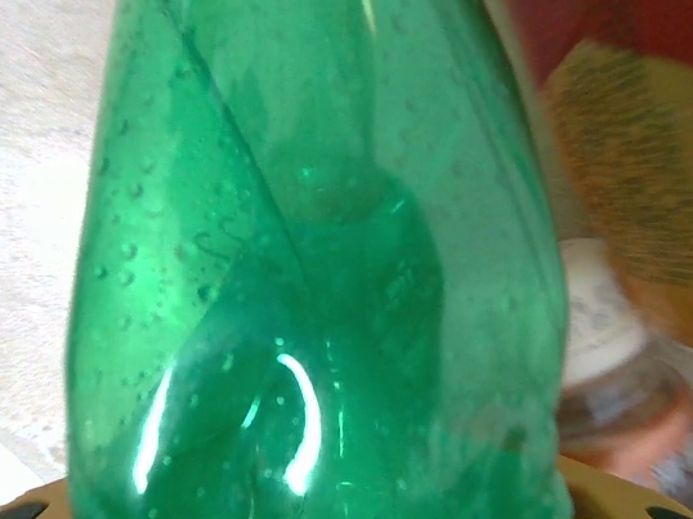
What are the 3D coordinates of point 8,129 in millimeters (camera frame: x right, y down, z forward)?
(-70, -27, 103)

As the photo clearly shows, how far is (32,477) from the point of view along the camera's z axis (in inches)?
4.93

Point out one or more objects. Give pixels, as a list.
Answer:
- translucent green plastic bottle (318, 281)

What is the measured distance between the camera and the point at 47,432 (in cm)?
12.0

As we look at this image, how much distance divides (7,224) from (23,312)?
0.79 inches

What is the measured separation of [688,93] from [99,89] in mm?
100

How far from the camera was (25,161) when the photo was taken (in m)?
0.105

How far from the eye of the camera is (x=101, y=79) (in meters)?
0.101

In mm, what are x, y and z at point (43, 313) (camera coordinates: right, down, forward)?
(-68, 12, 113)

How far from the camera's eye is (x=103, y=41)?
9.9 centimetres

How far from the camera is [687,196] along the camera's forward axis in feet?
0.191

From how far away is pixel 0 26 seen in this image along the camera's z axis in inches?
3.88

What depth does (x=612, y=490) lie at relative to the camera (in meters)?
0.067
